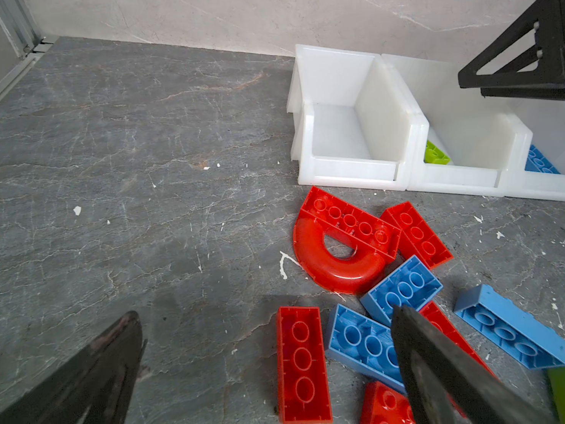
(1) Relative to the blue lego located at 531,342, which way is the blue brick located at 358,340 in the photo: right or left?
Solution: left
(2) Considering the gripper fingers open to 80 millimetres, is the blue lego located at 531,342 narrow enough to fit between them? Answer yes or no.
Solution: Yes
